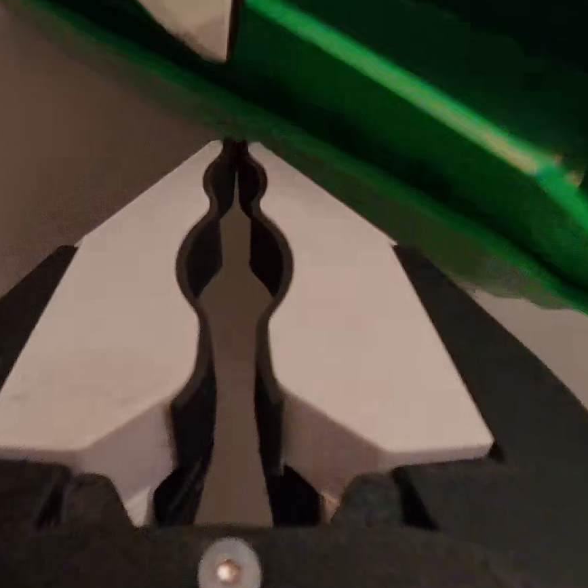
[INFO] viewer distance to point (11,418): 67 mm.
[INFO] viewer distance to point (348,283): 90 mm.
[INFO] viewer distance to point (551,153): 185 mm.
[INFO] viewer distance to point (385,450): 70 mm.
[INFO] viewer distance to point (289,435): 78 mm.
[INFO] viewer distance to point (211,395): 86 mm.
[INFO] point-to-point distance point (385,450)–point (573,341): 190 mm.
